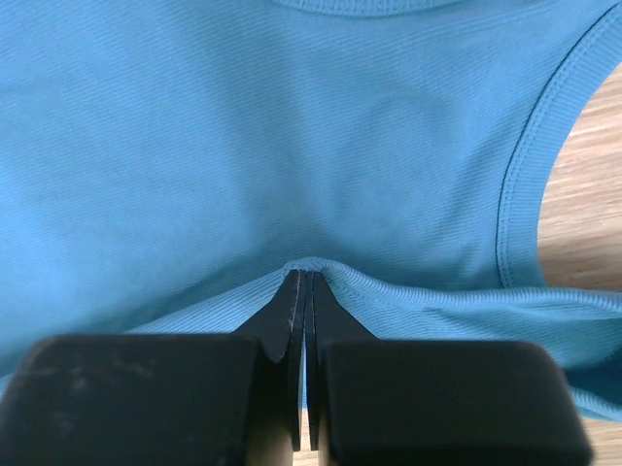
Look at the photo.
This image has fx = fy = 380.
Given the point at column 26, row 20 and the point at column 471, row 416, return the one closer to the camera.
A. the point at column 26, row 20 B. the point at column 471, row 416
B

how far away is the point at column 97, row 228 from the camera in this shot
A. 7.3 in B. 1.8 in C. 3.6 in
A

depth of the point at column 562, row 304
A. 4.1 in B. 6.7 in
B

